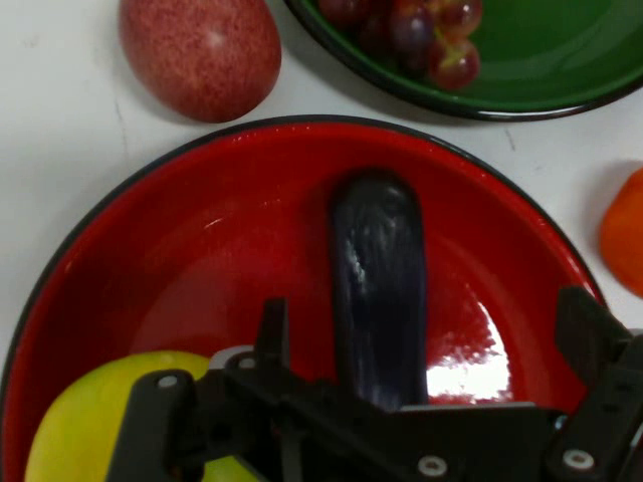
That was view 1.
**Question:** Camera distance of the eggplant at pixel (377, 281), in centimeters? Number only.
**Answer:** 23.0

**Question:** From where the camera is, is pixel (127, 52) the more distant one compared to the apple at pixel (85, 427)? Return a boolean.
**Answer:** true

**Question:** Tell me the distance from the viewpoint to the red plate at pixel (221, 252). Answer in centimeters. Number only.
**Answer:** 25.9

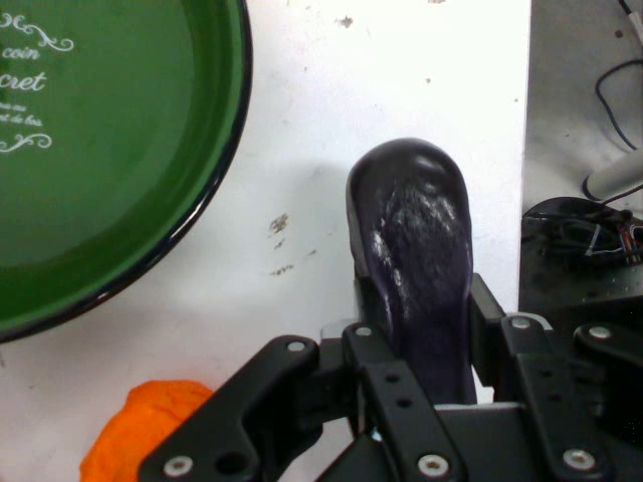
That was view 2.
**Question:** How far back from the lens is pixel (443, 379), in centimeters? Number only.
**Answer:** 17.6

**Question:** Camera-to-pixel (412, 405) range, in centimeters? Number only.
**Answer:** 11.0

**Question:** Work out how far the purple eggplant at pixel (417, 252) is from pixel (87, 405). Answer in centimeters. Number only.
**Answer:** 14.4

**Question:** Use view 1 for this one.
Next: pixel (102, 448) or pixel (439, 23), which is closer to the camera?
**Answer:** pixel (102, 448)

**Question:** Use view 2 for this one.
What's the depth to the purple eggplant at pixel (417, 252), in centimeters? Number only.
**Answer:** 17.8

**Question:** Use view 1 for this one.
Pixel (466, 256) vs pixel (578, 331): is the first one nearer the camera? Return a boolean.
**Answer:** false

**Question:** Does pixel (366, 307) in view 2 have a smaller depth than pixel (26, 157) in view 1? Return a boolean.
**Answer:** true

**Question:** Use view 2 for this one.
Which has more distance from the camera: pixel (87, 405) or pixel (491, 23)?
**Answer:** pixel (491, 23)

